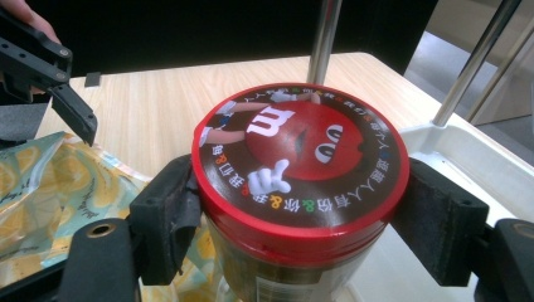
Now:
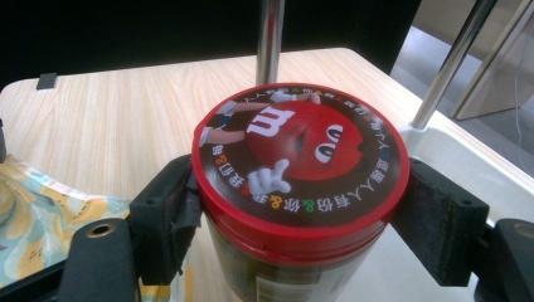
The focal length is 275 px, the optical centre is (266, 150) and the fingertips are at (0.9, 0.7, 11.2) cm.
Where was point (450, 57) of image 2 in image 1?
[470, 61]
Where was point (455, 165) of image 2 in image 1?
[474, 161]
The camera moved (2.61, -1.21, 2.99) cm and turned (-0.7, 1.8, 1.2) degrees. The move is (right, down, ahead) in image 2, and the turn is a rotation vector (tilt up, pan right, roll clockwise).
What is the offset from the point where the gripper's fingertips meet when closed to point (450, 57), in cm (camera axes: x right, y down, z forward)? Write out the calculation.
In image 1: (470, 61)
Lens distortion: small
With the camera's turn undone = (470, 61) rotated by (0.7, -1.8, -1.2) degrees = (456, 55)
Shift in x = 456 - 450 = 6 px, too small to triangulate
Depth ~ 20.8 cm
Right of the camera ~ 14.1 cm
Down from the camera ~ -7.2 cm
From the fingertips = (right, down, depth) - fingertips = (14.1, -7.2, 20.8) - (0.9, 0.7, 11.2) = (13.2, -7.9, 9.6) cm
Would the fingertips close on that exact spot? no
